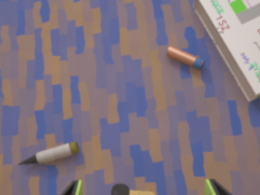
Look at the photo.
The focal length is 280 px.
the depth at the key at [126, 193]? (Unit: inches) Approximately 13.3 inches
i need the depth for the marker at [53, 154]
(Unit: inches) Approximately 13.9 inches
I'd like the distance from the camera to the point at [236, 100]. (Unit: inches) Approximately 14.3 inches
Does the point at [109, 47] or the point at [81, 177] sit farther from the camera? The point at [109, 47]
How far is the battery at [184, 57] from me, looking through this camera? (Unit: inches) Approximately 14.8 inches
